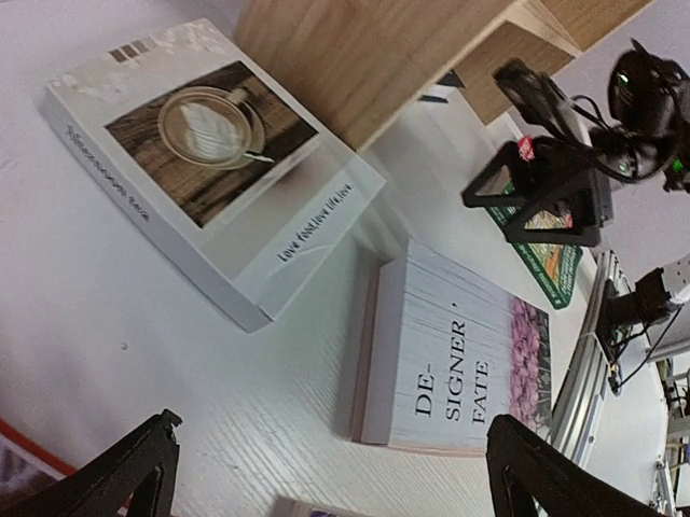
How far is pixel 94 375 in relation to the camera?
0.568ft

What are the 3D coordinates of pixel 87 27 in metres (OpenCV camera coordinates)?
(-0.235, -0.214, 0.247)

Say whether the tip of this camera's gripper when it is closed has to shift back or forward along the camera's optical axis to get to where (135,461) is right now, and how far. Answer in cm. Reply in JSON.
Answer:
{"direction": "back", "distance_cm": 2.4}

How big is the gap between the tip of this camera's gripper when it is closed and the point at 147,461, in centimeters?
5.1

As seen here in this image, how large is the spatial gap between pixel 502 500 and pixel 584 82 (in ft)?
2.578

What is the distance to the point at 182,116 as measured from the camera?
0.220 metres

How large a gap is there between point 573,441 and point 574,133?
39.0 cm

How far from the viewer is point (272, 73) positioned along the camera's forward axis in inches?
12.33

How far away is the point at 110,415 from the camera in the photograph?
169 millimetres

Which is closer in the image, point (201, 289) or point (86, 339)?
point (86, 339)

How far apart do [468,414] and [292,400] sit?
13.2cm

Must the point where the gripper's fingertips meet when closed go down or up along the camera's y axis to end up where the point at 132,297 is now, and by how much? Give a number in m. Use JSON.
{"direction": "up", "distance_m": 0.025}

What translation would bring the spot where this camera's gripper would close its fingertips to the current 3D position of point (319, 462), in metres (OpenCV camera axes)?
(-0.010, 0.090, 0.130)

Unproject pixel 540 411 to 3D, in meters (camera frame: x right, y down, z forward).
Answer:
(0.201, 0.156, 0.297)

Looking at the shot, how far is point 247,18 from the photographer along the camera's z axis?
30.0 centimetres

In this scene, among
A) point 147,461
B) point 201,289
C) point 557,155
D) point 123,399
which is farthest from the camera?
point 557,155

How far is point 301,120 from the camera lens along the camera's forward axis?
27.7 cm

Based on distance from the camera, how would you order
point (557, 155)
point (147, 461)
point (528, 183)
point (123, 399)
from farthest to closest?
point (528, 183), point (557, 155), point (123, 399), point (147, 461)

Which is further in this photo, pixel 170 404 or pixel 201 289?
pixel 201 289

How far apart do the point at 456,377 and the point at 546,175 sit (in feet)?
0.655

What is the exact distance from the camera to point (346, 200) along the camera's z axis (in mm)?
264

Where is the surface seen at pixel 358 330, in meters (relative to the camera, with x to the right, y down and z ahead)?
(0.018, 0.060, 0.281)

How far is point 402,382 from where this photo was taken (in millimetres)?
228

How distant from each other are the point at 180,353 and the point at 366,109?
0.217m

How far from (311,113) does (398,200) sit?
0.428 ft

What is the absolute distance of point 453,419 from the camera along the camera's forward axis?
0.238 meters

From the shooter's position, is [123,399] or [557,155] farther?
[557,155]
